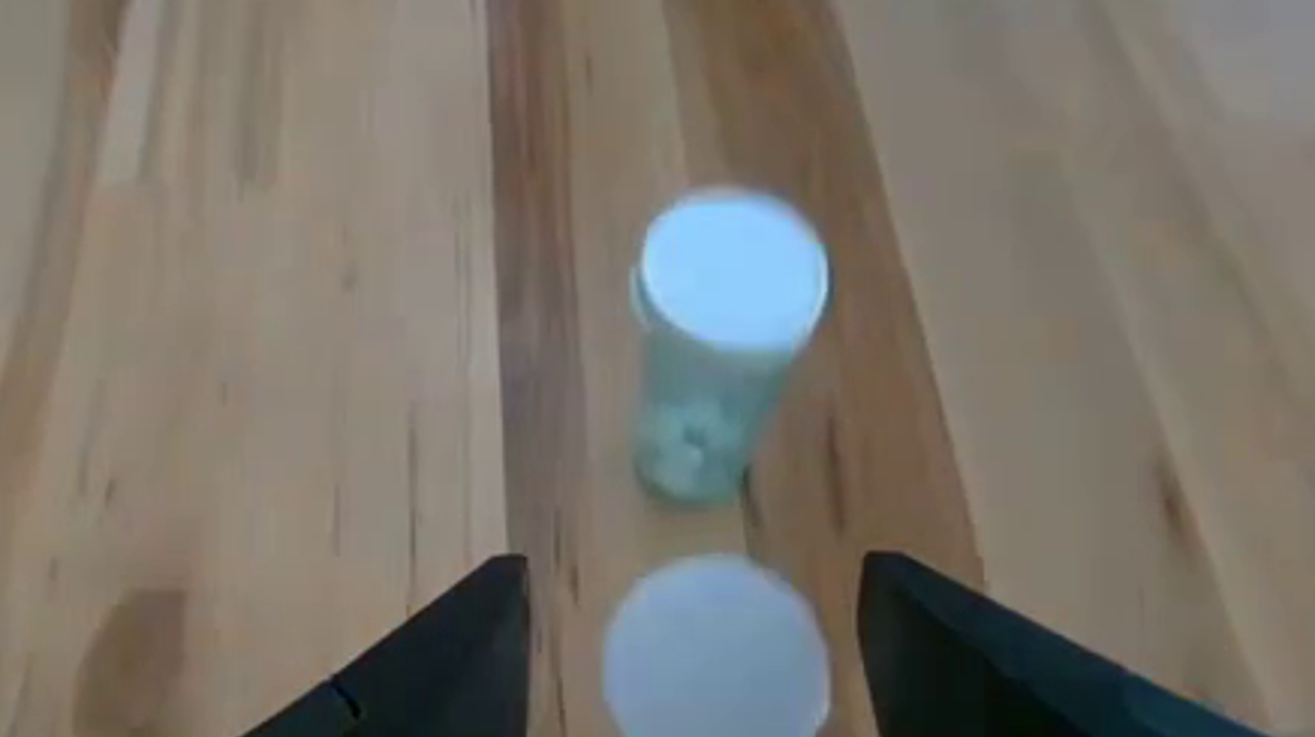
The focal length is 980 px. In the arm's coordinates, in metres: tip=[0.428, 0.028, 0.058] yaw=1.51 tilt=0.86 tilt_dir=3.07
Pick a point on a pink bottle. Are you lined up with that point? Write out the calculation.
Pink bottle: pixel (714, 678)
Going straight down, the gripper lands at: (707, 606)
Gap right in the image: about 0.000 m
Gap up in the image: about -0.008 m
Image right, in the arm's axes = (cos(yaw), sin(yaw)) = (cos(1.51), sin(1.51)) = (0.061, 0.998)
Image up, in the arm's axes = (-sin(yaw), cos(yaw)) = (-0.998, 0.061)
Move = gap right * image right + gap up * image up = 0.000 * (0.061, 0.998) + (-0.008) * (-0.998, 0.061) = (0.008, 0.000) m
New position = tip + move = (0.428, 0.028) + (0.008, 0.000) = (0.436, 0.028) m
Distance to move = sqrt(0.008^2 + 0.000^2) = 0.008 m
Lined up (within 0.02 m)? 0.008 < 0.02, so yes
